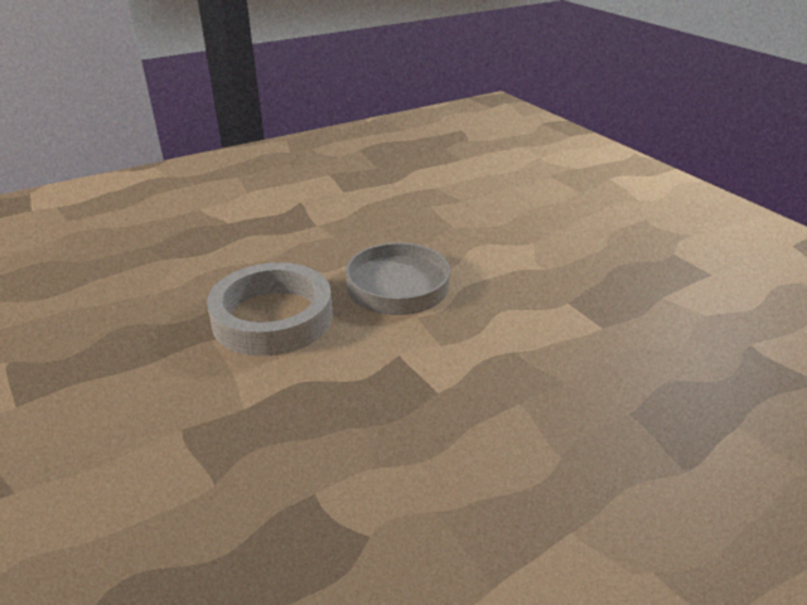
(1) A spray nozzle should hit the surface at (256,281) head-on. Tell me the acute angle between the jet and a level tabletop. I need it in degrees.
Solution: approximately 0°
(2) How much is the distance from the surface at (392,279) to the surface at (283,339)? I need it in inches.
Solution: approximately 5.1 inches
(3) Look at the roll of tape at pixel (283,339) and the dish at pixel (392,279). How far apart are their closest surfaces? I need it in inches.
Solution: approximately 0.8 inches
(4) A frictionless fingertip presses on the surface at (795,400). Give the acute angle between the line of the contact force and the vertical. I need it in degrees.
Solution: approximately 0°
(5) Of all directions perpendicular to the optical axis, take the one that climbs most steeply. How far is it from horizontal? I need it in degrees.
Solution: approximately 55°
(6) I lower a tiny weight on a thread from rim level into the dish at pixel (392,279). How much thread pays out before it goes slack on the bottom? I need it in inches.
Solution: approximately 0.5 inches
